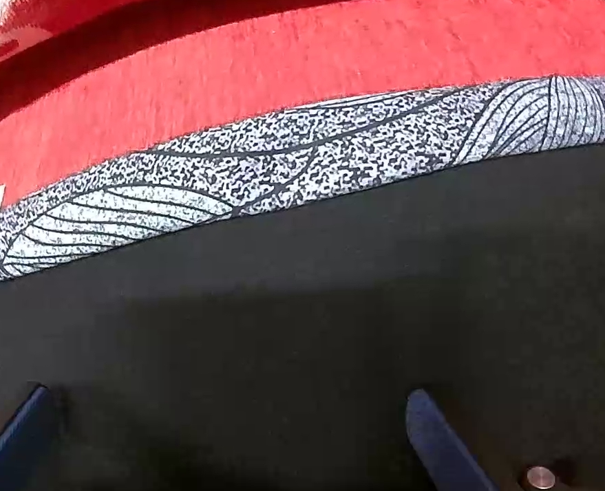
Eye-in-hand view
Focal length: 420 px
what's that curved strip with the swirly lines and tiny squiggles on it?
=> it looks like a band of printed material with a black and white pattern.
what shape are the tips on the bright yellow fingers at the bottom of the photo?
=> the fingers are dark blue, not yellow, and the tips look rounded.
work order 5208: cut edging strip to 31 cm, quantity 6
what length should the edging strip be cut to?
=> 31 cm
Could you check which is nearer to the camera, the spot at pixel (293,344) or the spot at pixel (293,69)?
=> spot at pixel (293,344)
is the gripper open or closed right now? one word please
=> open
